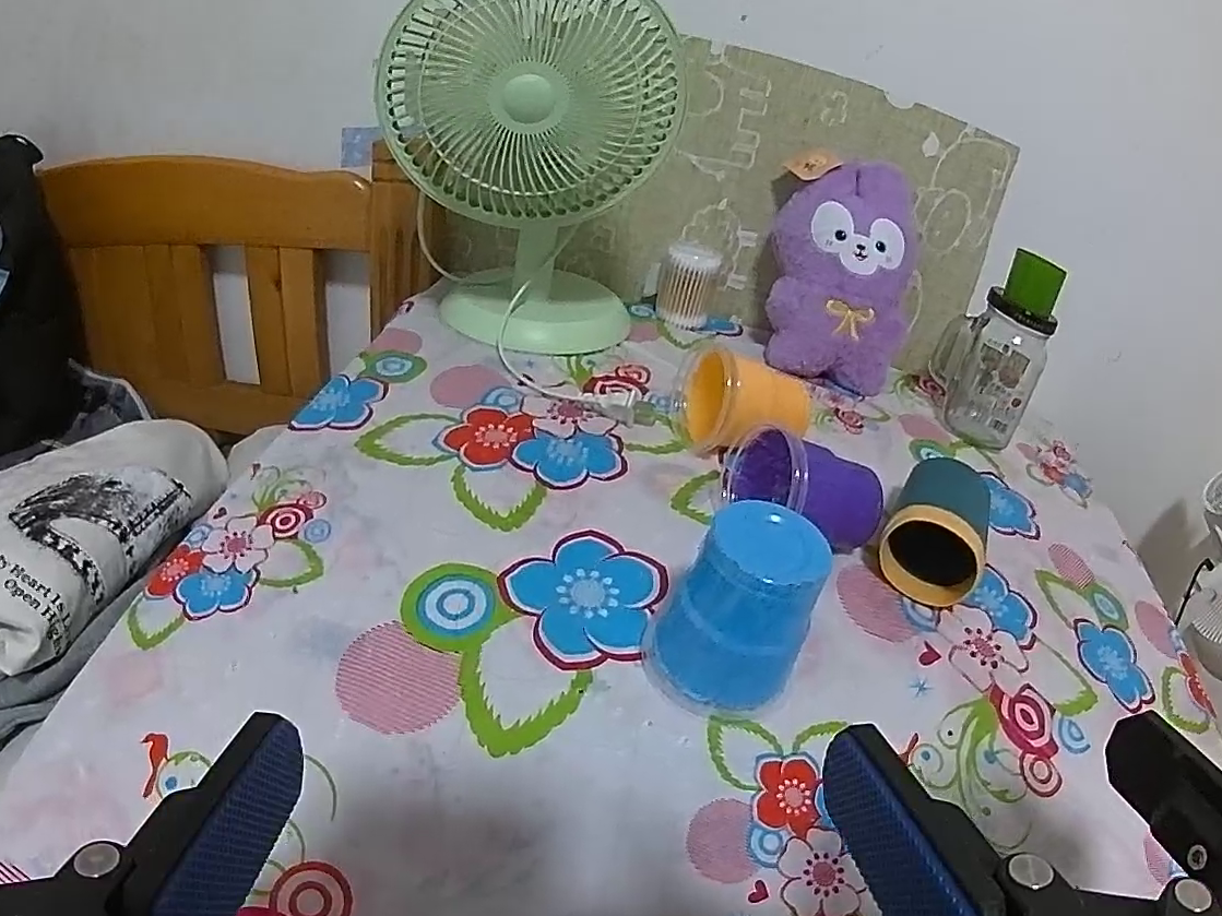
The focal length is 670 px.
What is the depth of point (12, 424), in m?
0.626
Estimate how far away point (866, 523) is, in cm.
36.0
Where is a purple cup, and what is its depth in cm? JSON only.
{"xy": [809, 487], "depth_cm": 33.7}
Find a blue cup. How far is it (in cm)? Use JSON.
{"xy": [738, 613], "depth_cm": 25.7}
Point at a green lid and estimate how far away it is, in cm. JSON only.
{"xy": [1032, 284], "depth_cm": 44.5}
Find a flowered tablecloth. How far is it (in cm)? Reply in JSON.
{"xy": [443, 754], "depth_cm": 26.1}
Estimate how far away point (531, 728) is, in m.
0.276
